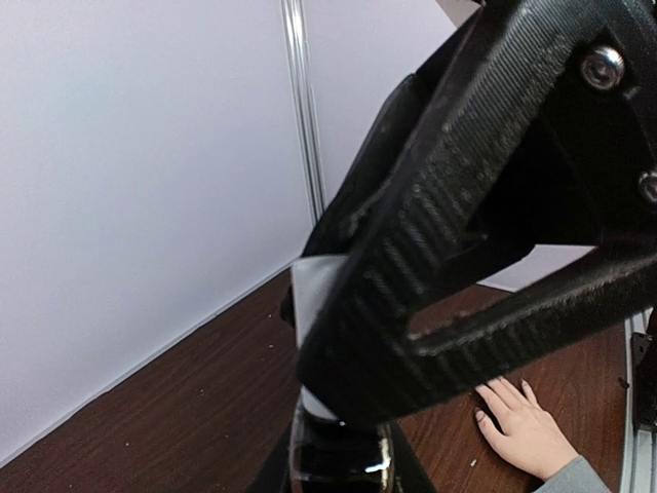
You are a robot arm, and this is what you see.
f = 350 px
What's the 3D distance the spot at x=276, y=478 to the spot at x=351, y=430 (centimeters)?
2.0

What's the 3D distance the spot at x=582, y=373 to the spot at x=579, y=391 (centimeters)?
4.0

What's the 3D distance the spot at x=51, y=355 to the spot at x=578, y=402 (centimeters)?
78.5

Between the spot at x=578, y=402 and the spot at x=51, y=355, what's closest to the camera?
spot at x=578, y=402

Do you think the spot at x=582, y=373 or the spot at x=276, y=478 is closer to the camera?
spot at x=276, y=478

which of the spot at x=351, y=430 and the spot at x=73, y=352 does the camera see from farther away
spot at x=73, y=352

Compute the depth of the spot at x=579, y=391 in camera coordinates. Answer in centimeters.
37.0

